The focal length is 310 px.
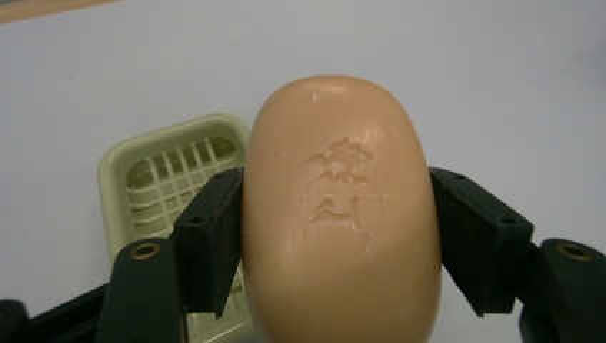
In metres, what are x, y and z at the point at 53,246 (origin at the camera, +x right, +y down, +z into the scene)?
(-0.140, 0.042, 0.172)

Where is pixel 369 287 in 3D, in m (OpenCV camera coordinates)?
(0.015, 0.027, 0.071)

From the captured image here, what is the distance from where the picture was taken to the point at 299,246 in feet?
0.24

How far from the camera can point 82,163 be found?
7.90 inches

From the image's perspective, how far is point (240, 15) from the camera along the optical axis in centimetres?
29.4

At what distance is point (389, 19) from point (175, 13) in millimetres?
206

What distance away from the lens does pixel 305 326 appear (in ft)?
0.23

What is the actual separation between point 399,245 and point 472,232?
0.057 feet

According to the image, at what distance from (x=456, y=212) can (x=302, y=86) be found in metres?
0.06

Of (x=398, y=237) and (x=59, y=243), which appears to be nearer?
(x=398, y=237)

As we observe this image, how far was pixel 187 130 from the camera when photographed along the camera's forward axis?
18.3cm

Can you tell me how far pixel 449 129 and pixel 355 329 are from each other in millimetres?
205

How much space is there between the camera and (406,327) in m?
0.07

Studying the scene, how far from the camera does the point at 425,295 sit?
75 mm

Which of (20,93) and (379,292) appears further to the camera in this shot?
(20,93)

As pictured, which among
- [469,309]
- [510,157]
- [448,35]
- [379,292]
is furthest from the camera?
[448,35]

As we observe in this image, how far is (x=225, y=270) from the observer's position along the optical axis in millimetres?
76

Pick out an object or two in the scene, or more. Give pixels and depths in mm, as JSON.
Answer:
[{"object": "pale green slotted soap dish", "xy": [167, 167], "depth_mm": 186}]
